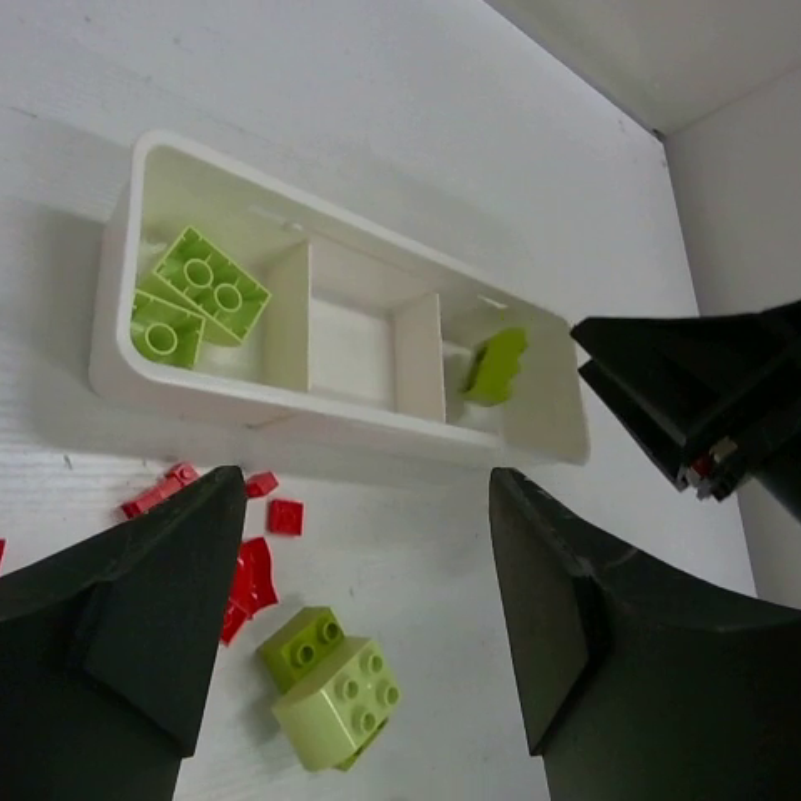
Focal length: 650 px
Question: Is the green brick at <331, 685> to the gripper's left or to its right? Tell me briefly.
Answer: I'd say left.

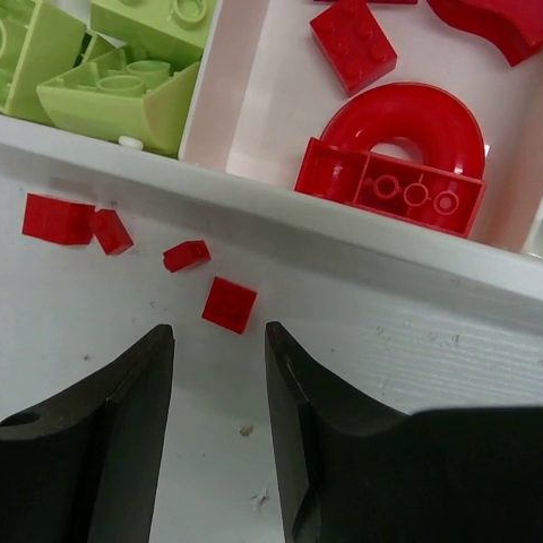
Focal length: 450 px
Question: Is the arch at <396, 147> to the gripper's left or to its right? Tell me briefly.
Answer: I'd say right.

